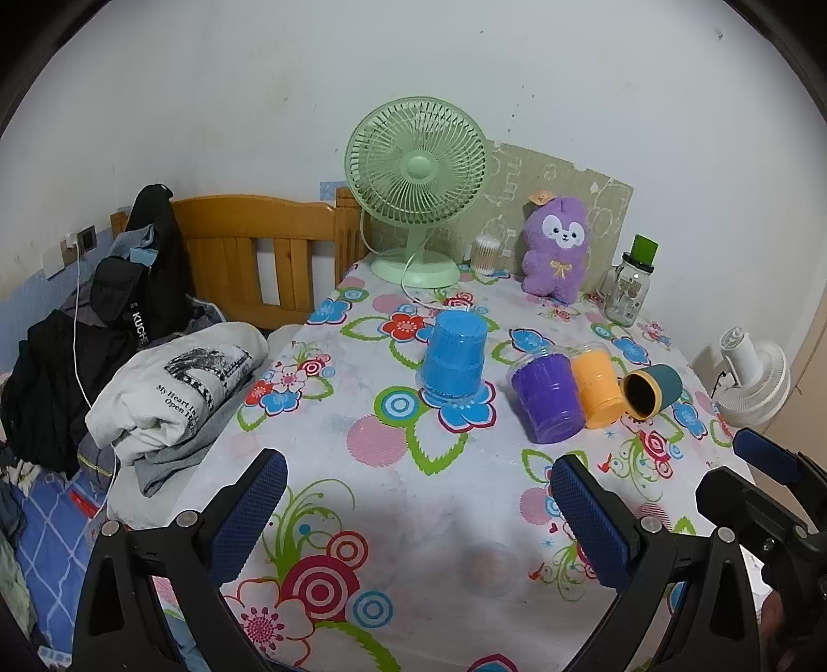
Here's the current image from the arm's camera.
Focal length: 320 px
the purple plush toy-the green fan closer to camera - the green fan
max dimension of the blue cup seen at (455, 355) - 9.5 centimeters
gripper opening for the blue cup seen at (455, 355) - 6.1 centimeters
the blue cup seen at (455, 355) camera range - 31.1 centimeters
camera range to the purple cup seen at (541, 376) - 29.6 centimeters
